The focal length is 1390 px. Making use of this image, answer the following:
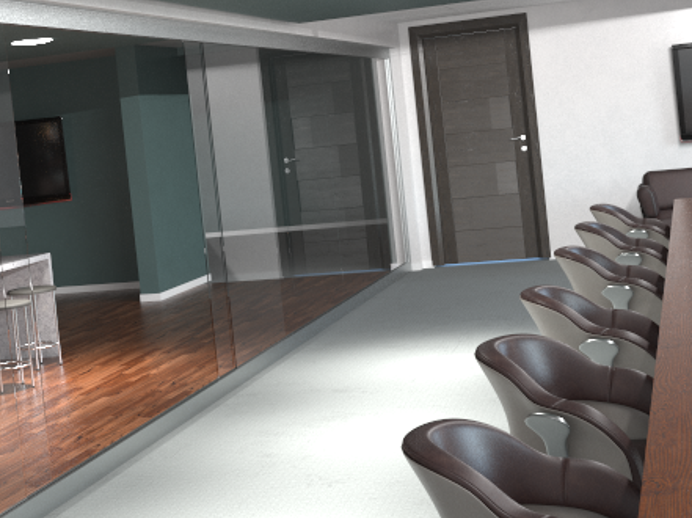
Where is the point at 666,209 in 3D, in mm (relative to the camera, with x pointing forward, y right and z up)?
(11185, 2506, 399)

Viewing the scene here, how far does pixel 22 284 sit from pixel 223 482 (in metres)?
1.12

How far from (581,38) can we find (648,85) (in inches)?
27.0

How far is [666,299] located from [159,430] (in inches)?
109

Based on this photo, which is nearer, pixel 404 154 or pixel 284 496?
pixel 284 496

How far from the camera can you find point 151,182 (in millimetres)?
11966

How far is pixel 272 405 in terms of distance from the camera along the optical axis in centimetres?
699

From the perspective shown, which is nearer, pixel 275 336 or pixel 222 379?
pixel 222 379

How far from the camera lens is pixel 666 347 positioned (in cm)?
365

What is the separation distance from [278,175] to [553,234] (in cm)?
419

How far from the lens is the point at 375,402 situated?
684 cm

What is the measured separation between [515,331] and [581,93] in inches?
159

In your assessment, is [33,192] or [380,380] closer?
[380,380]

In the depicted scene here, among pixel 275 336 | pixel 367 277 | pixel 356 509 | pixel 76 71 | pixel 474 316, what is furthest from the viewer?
pixel 76 71

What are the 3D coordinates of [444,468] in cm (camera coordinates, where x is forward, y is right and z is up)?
(252, 17, -37)

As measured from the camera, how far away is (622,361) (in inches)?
172

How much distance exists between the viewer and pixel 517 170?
12.3m

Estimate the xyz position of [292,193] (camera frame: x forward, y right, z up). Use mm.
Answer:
(8961, -345, 420)

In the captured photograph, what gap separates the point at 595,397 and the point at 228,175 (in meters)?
4.28

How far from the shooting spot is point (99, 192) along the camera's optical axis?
43.2 feet

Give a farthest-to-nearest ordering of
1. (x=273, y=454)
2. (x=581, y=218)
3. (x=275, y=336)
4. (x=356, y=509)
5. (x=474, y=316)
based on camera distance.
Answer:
(x=581, y=218), (x=474, y=316), (x=275, y=336), (x=273, y=454), (x=356, y=509)

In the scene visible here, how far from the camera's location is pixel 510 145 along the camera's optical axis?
12.3 m

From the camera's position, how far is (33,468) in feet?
17.3
